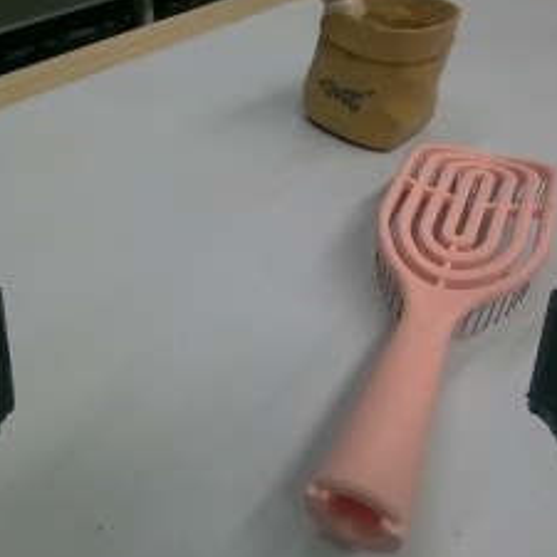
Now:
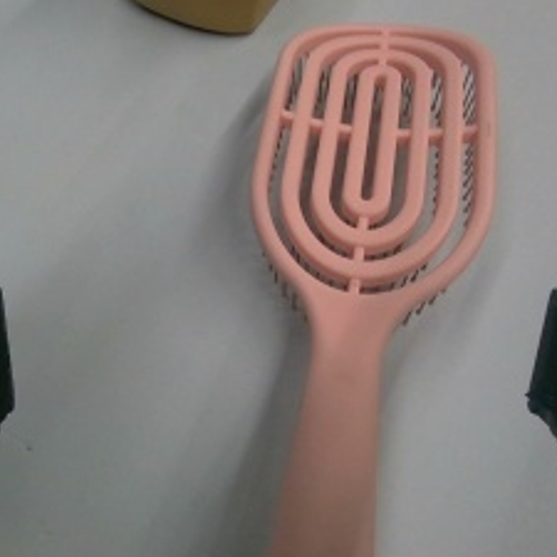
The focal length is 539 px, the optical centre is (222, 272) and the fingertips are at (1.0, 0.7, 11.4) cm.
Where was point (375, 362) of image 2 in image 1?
[447, 330]
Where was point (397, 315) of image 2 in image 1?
[469, 305]
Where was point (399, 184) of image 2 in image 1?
[483, 231]
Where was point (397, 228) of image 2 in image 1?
[477, 254]
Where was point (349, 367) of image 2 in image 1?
[427, 326]
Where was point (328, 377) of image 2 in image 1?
[410, 328]
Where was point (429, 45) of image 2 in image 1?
[517, 165]
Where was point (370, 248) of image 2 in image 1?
[455, 263]
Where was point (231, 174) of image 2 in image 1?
[358, 226]
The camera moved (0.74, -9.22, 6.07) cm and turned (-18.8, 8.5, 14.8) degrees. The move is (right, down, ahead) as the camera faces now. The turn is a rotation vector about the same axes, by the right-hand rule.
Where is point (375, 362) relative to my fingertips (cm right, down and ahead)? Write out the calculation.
Match in image 1: (447, 330)
Lens distortion: small
Corrected for the turn = (447, 330) rotated by (18.8, -8.5, -14.8) degrees = (349, 105)
Shift in y = 105 - 362 = -257 px
Pixels from centre = 105 - 272 = -167 px
Depth = (focal length · move down - pixels from centre · move ahead) / shift = (539 · (-9.22) - (-167) · 6.07) / (-257) = (-4969.58 - (-1013.69)) / (-257) = -3955.89 / (-257) = 15.4 cm
Right of the camera = (x - centre x) · depth / focal length = (375 - 222) · 15.4 / 539 = 4.4 cm
Down from the camera = (y - centre y) · depth / focal length = (362 - 272) · 15.4 / 539 = 2.6 cm
From the fingertips = (right, down, depth) - fingertips = (4.4, 2.6, 15.4) - (1.0, 0.7, 11.4) = (3.4, 1.9, 4.0) cm
Between the fingers? no
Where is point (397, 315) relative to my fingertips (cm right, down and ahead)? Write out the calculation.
Match in image 1: (469, 305)
Lens distortion: small
Corrected for the turn = (469, 305) rotated by (18.8, -8.5, -14.8) degrees = (365, 74)
Shift in y = 74 - 315 = -241 px
Pixels from centre = 74 - 272 = -198 px
Depth = (focal length · move down - pixels from centre · move ahead) / shift = (539 · (-9.22) - (-198) · 6.07) / (-241) = (-4969.58 - (-1201.86)) / (-241) = -3767.72 / (-241) = 15.6 cm
Right of the camera = (x - centre x) · depth / focal length = (397 - 222) · 15.6 / 539 = 5.1 cm
Down from the camera = (y - centre y) · depth / focal length = (315 - 272) · 15.6 / 539 = 1.2 cm
From the fingertips = (right, down, depth) - fingertips = (5.1, 1.2, 15.6) - (1.0, 0.7, 11.4) = (4.1, 0.5, 4.2) cm
Between the fingers? no
